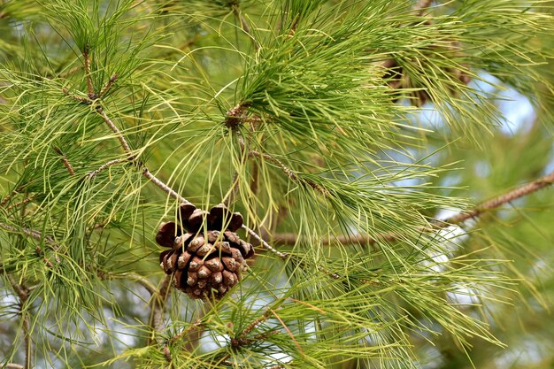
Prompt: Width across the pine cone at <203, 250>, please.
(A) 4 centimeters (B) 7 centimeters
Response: (B) 7 centimeters

